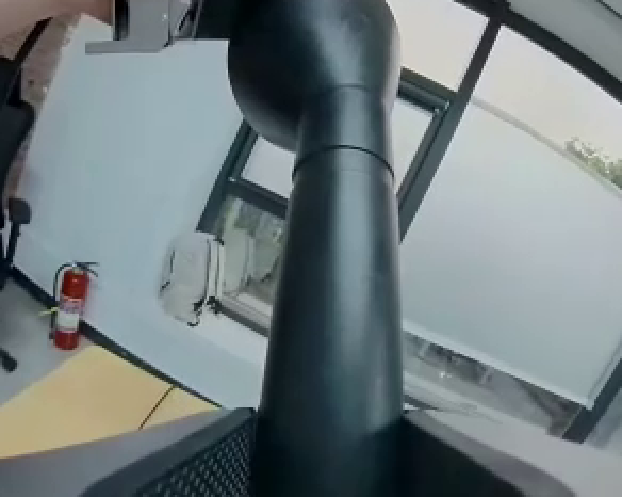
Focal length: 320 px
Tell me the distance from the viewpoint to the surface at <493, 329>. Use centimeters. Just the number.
155.1
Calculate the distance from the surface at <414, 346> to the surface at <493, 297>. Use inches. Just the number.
19.8
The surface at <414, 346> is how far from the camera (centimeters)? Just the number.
167.3
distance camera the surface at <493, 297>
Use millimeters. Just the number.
1533
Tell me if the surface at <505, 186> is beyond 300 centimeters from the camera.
Nope
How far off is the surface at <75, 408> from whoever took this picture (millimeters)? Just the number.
429
